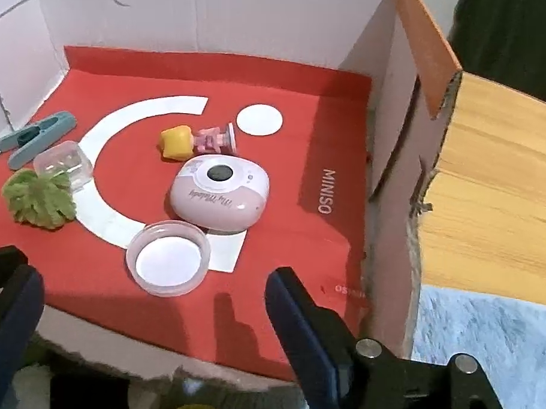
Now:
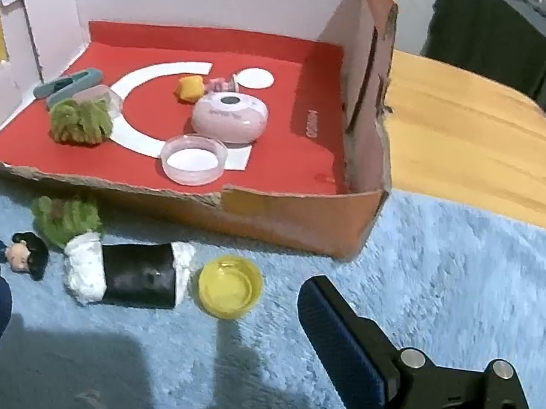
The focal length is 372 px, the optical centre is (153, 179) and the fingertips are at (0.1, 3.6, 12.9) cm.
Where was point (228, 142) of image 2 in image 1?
[215, 230]
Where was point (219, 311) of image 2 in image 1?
out of view
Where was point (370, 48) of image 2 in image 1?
[408, 103]
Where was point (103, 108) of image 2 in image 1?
[63, 183]
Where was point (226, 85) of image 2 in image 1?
[221, 138]
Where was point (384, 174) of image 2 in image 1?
[410, 312]
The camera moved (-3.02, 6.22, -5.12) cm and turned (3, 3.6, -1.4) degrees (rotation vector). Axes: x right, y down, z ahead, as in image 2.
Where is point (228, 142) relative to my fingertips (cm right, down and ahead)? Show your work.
Match in image 1: (215, 230)
Lens distortion: small
Without the rotation = (215, 230) rotated by (-3, -3.6, 1.4) degrees = (190, 251)
Disparity in y = 251 - 142 = 109 px
Pixels from centre = 251 - 179 = 72 px
Depth = (focal length * move down - pixels from centre * move ahead) / disparity = (372 * 6.22 - 72 * (-5.12)) / 109 = (2313.84 - (-368.64)) / 109 = 2682.48 / 109 = 24.6 cm
Right of the camera = (x - centre x) * depth / focal length = (228 - 153) * 24.6 / 372 = 5.0 cm
Down from the camera = (y - centre y) * depth / focal length = (142 - 179) * 24.6 / 372 = -2.4 cm
Offset = (right, down, depth) - fingertips = (5.0, -2.4, 24.6) - (0.1, 3.6, 12.9) = (4.9, -6.0, 11.7) cm
Between the fingers? no
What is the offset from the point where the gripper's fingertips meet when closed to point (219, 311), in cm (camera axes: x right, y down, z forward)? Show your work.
Match in image 1: out of view, so can't triangulate
Depth by eye ≈ 16.3 cm
Right of the camera ≈ 3.1 cm
Down from the camera ≈ 6.2 cm
Offset = (right, down, depth) - fingertips = (3.1, 6.2, 16.3) - (0.1, 3.6, 12.9) = (3.0, 2.6, 3.4) cm
Between the fingers? no
